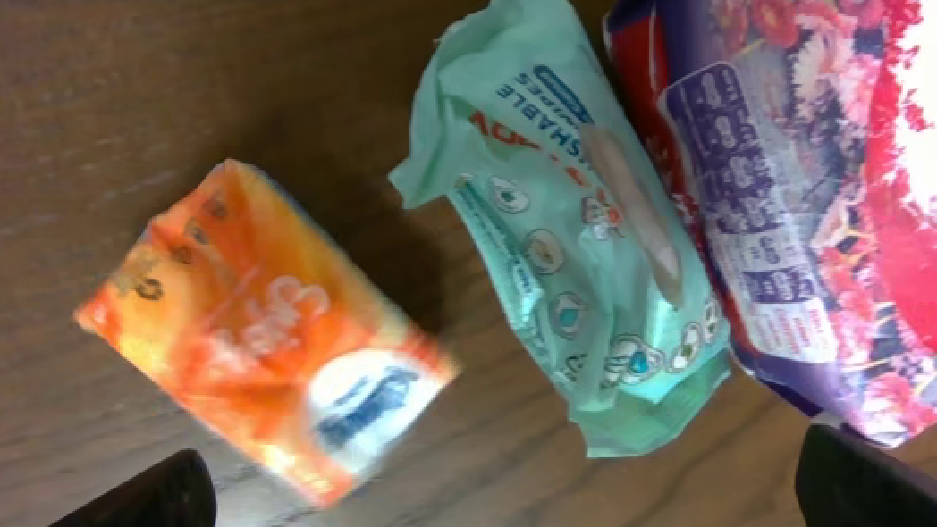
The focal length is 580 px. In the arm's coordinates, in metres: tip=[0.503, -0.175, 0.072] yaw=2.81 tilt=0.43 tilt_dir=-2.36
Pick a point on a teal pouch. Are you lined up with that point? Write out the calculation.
Teal pouch: at (528, 154)
Spot straight below the gripper: (438, 383)
Offset right in the picture ≈ 0.015 m
Offset up in the picture ≈ 0.061 m
Picture right, in the arm's axes = (cos(yaw), sin(yaw)) = (cos(2.81), sin(2.81)) = (-0.946, 0.326)
Picture up, in the arm's axes = (-sin(yaw), cos(yaw)) = (-0.326, -0.946)
Move = offset right × picture right + offset up × picture up = 0.015 × (-0.946, 0.326) + 0.061 × (-0.326, -0.946) = (-0.034, -0.053) m
Goal = tip + move = (0.503, -0.175) + (-0.034, -0.053) = (0.469, -0.228) m
Distance to move = √((-0.034)² + (-0.053)²) = 0.063 m
Lined up (within 0.02 m)? 0.063 ≥ 0.02, so no
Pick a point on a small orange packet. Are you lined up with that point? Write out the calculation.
Small orange packet: at (238, 308)
Spot straight below the gripper: (438, 383)
Offset right in the picture ≈ -0.048 m
Offset up in the picture ≈ 0.027 m
Picture right, in the arm's axes = (cos(yaw), sin(yaw)) = (cos(2.81), sin(2.81)) = (-0.946, 0.326)
Picture up, in the arm's axes = (-sin(yaw), cos(yaw)) = (-0.326, -0.946)
Move = offset right × picture right + offset up × picture up = -0.048 × (-0.946, 0.326) + 0.027 × (-0.326, -0.946) = (0.037, -0.041) m
Goal = tip + move = (0.503, -0.175) + (0.037, -0.041) = (0.540, -0.216) m
Distance to move = √(0.037² + (-0.041)²) = 0.055 m
Lined up (within 0.02 m)? 0.055 ≥ 0.02, so no
